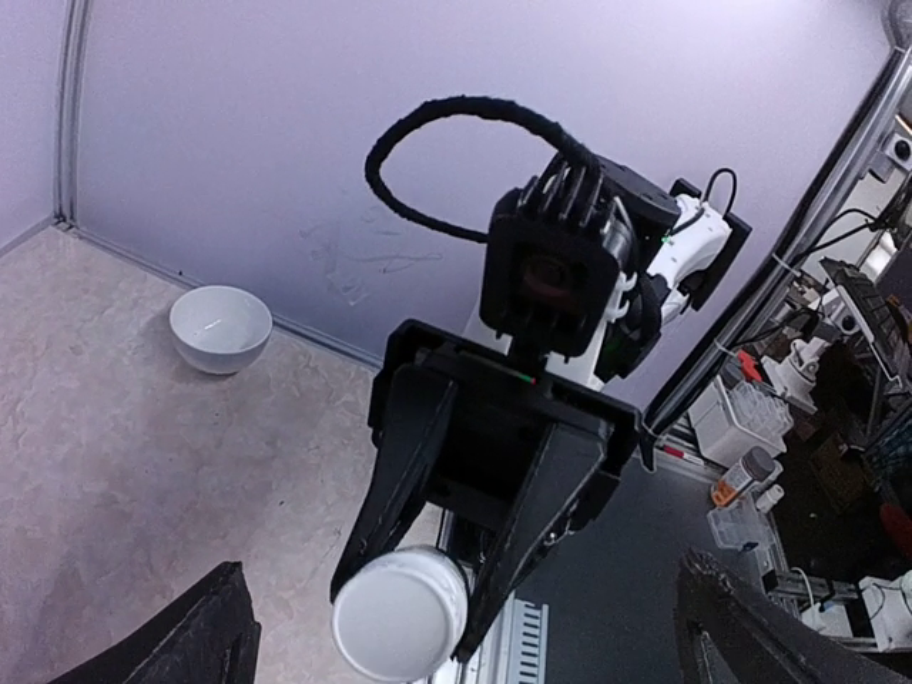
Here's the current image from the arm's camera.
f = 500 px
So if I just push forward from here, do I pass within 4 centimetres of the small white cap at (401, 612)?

Yes

